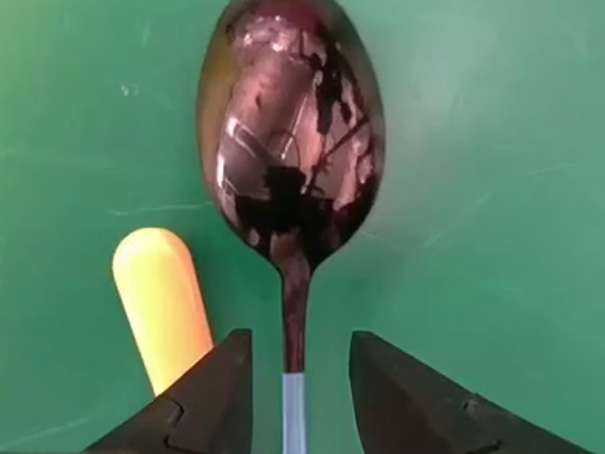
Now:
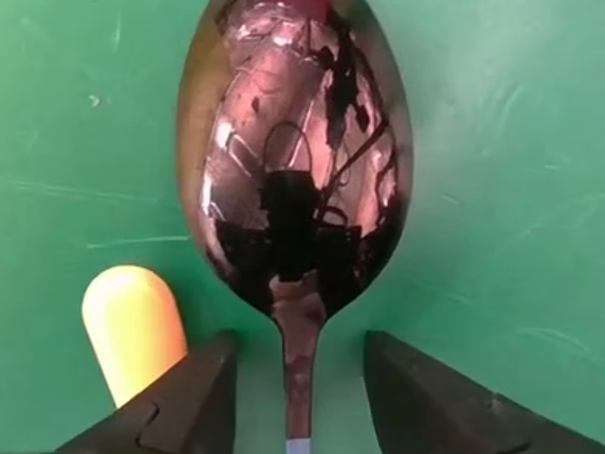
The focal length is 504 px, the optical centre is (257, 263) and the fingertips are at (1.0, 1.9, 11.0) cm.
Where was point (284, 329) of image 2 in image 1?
[282, 273]
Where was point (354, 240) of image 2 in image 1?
[335, 208]
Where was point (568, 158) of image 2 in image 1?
[511, 143]
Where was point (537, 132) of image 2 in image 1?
[486, 122]
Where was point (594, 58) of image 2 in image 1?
[530, 62]
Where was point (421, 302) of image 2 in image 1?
[392, 258]
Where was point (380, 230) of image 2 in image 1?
[357, 201]
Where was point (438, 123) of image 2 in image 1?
[406, 113]
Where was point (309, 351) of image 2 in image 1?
[302, 289]
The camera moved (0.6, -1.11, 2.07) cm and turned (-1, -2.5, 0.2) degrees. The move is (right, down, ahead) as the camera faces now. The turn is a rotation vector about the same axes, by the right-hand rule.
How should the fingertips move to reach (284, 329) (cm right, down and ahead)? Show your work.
Same point in image 1: (282, 273)
Lens distortion: small
Without the rotation = (282, 273) rotated by (1, 2.5, -0.2) degrees = (304, 264)
Disparity in y = 264 - 329 = -65 px
Pixels from centre = 264 - 263 = 1 px
Depth = (focal length * move down - pixels from centre * move ahead) / disparity = (504 * (-1.11) - 1 * 2.07) / (-65) = (-559.44 - 2.07) / (-65) = -561.51 / (-65) = 8.6 cm
Right of the camera = (x - centre x) * depth / focal length = (284 - 257) * 8.6 / 504 = 0.5 cm
Down from the camera = (y - centre y) * depth / focal length = (329 - 263) * 8.6 / 504 = 1.1 cm
From the fingertips = (right, down, depth) - fingertips = (0.5, 1.1, 8.6) - (1.0, 1.9, 11.0) = (-0.5, -0.8, -2.4) cm
Between the fingers? maybe
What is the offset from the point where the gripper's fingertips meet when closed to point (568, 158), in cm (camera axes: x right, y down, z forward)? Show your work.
Same point in image 1: (511, 143)
Lens distortion: small
Without the rotation = (511, 143) rotated by (1, 2.5, -0.2) degrees = (540, 130)
Disparity in x = 540 - 568 = -28 px
Pixels from centre = 540 - 257 = 283 px
Depth = (focal length * move right - pixels from centre * move ahead) / disparity = (504 * 0.6 - 283 * 2.07) / (-28) = (302.4 - 585.81) / (-28) = -283.41 / (-28) = 10.1 cm
Right of the camera = (x - centre x) * depth / focal length = (568 - 257) * 10.1 / 504 = 6.2 cm
Down from the camera = (y - centre y) * depth / focal length = (158 - 263) * 10.1 / 504 = -2.1 cm
From the fingertips = (right, down, depth) - fingertips = (6.2, -2.1, 10.1) - (1.0, 1.9, 11.0) = (5.2, -4.0, -0.9) cm
Between the fingers? no
